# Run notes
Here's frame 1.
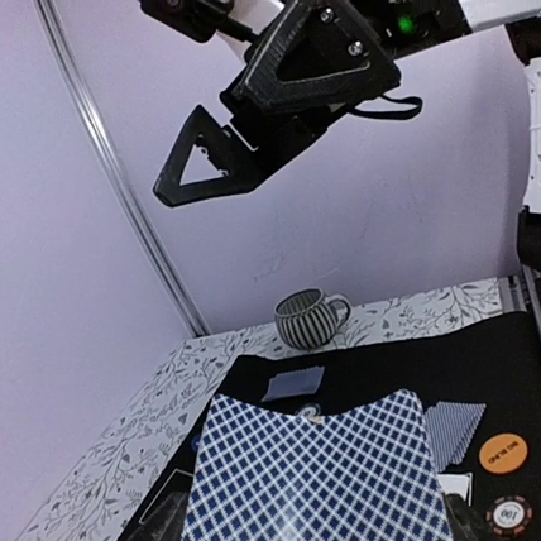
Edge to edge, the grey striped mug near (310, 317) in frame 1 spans 0.13m.
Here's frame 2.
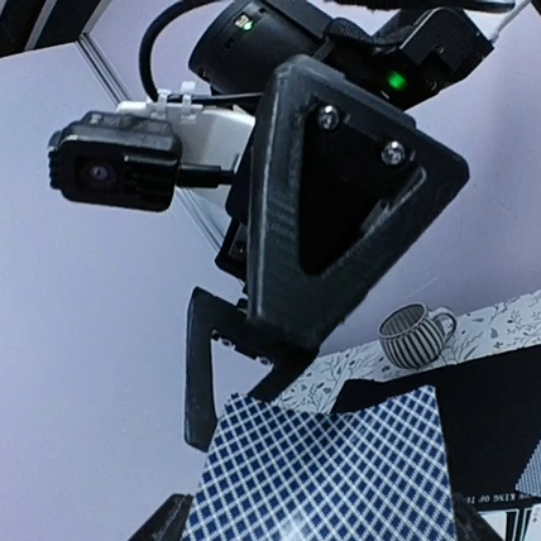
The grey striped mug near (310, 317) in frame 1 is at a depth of 0.69m.
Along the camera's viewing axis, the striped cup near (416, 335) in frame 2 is 0.63m out.
